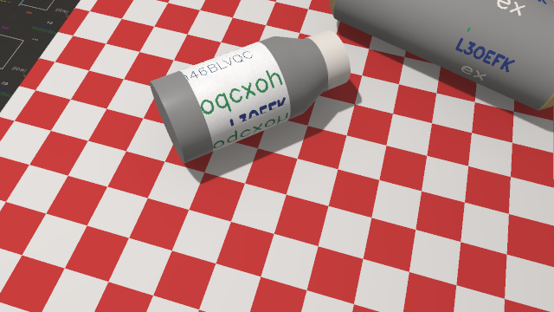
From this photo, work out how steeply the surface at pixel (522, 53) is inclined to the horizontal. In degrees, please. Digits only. 56
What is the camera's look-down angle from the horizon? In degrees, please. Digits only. 59
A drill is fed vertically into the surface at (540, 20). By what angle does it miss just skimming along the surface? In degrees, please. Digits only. 74
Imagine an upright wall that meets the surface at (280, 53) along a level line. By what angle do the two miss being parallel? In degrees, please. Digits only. 86
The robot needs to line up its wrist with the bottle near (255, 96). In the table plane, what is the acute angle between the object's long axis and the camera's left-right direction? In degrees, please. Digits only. 28
